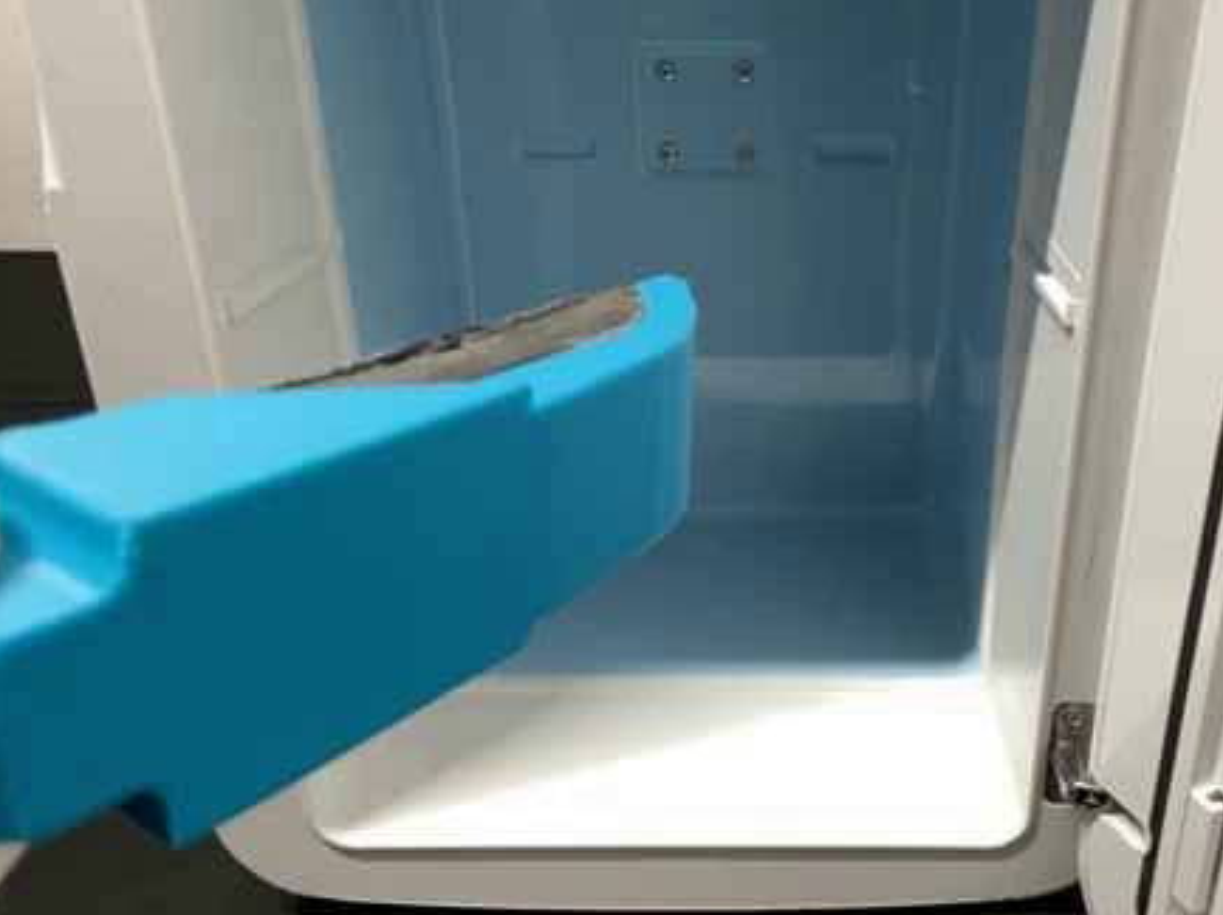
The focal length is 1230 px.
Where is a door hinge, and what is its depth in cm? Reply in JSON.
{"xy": [1071, 721], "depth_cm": 34.7}
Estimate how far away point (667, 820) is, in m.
0.378
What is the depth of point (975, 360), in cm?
43.5
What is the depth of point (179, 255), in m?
0.298
